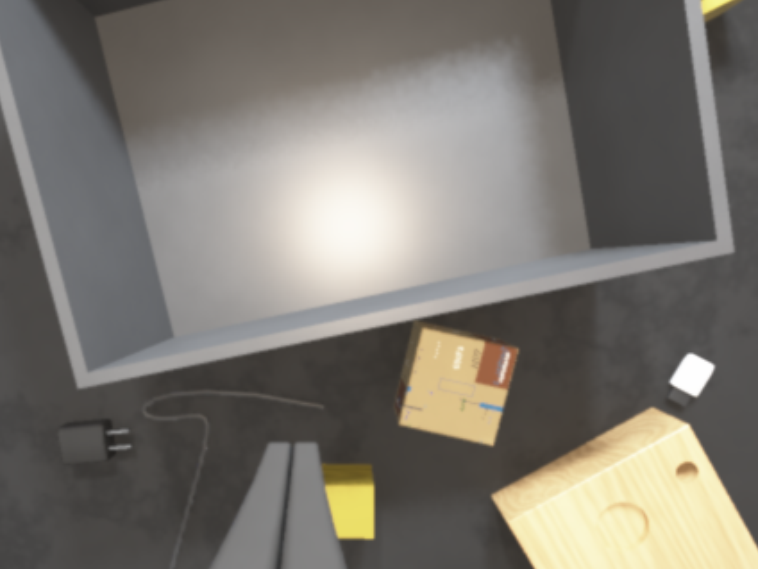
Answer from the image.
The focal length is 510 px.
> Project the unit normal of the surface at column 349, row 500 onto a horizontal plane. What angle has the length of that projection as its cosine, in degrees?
90
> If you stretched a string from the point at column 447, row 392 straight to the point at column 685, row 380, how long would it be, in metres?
0.189
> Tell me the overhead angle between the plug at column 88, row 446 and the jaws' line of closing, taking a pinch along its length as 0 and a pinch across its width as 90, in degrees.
6
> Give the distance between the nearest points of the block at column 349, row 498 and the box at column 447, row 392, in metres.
0.051
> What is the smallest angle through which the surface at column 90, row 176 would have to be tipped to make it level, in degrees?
90
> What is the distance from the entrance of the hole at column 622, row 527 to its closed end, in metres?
0.006
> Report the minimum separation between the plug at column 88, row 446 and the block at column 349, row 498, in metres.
0.151
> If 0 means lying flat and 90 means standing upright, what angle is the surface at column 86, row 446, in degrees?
0
